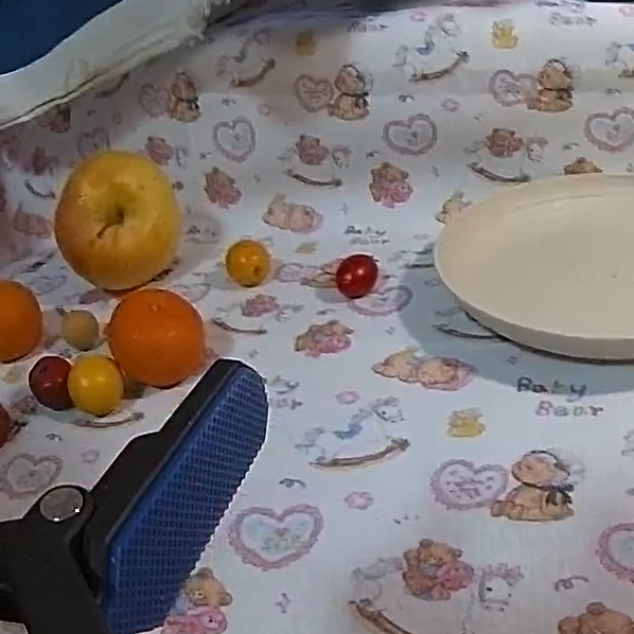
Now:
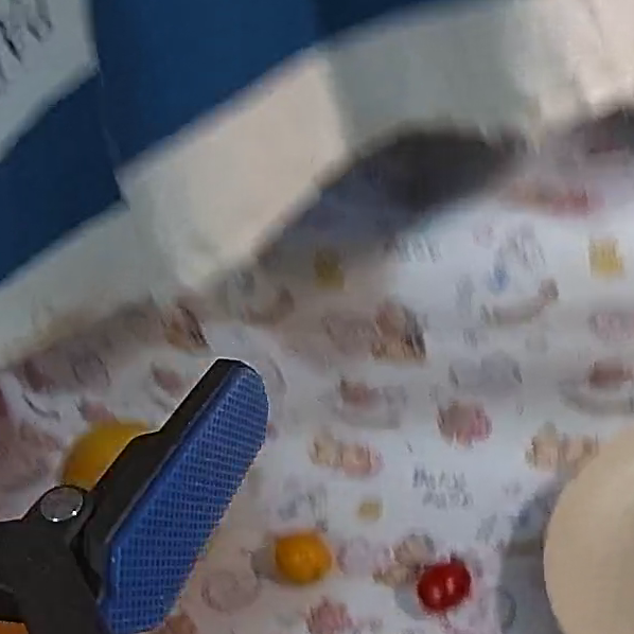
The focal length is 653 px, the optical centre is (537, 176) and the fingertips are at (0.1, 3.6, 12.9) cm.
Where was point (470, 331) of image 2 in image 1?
[402, 90]
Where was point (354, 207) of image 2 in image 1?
[329, 5]
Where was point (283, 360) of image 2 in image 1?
[257, 120]
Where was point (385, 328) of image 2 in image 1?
[340, 88]
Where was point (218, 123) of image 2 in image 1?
out of view
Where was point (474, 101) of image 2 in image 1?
out of view
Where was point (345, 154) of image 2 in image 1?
out of view
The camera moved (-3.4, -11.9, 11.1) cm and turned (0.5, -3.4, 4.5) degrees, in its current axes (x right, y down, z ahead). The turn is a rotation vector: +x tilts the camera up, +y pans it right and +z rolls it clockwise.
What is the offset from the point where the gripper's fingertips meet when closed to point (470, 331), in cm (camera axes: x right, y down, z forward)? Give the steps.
Same point in image 1: (402, 90)
Lens distortion: small
Corrected for the turn = (402, 90) rotated by (-0.5, 3.4, -4.5) degrees = (436, 106)
Disparity in y = 106 - 331 = -225 px
Pixels from centre = 106 - 176 = -70 px
Depth = (focal length * move down - pixels from centre * move ahead) / disparity = (653 * (-11.9) - (-70) * 11.1) / (-225) = (-7770.7 - (-777)) / (-225) = -6993.7 / (-225) = 31.1 cm
Right of the camera ≈ -3.3 cm
Down from the camera ≈ 7.6 cm
From the fingertips = (right, down, depth) - fingertips = (-3.3, 7.6, 31.1) - (0.1, 3.6, 12.9) = (-3.4, 4.0, 18.2) cm
Is that point where the fingertips would close? no
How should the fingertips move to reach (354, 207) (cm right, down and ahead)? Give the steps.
Same point in image 1: (329, 5)
Lens distortion: noticeable, but triangulation still works here
Corrected for the turn = (329, 5) rotated by (-0.5, 3.4, -4.5) degrees = (359, 29)
Disparity in y = 29 - 207 = -178 px
Pixels from centre = 29 - 176 = -147 px
Depth = (focal length * move down - pixels from centre * move ahead) / disparity = (653 * (-11.9) - (-147) * 11.1) / (-178) = (-7770.7 - (-1631.7)) / (-178) = -6139 / (-178) = 34.5 cm
Right of the camera ≈ -10.0 cm
Down from the camera ≈ 1.7 cm
From the fingertips = (right, down, depth) - fingertips = (-10.0, 1.7, 34.5) - (0.1, 3.6, 12.9) = (-10.1, -1.9, 21.6) cm
Is that point where the fingertips would close? no
